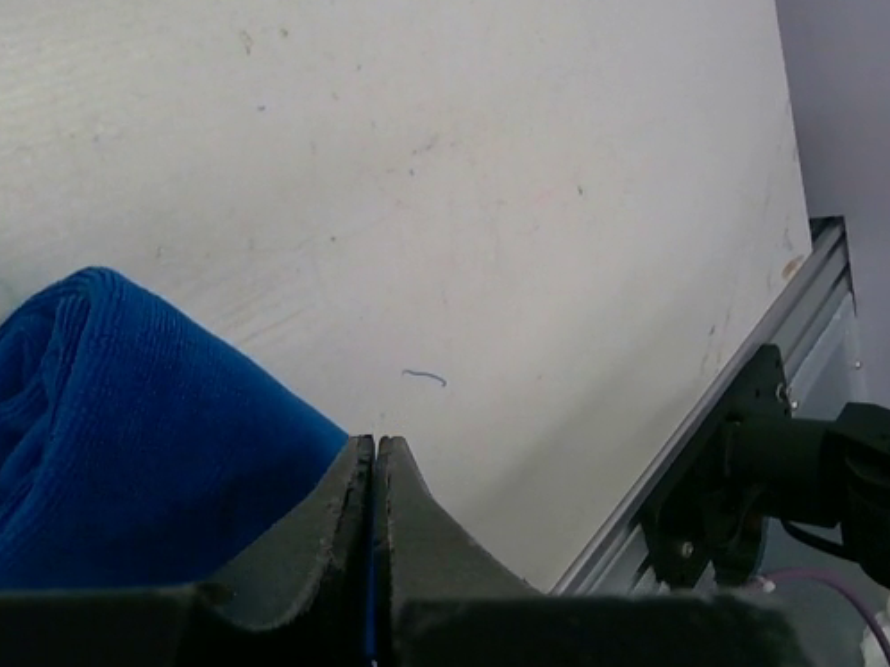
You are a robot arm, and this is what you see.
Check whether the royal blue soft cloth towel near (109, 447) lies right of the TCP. no
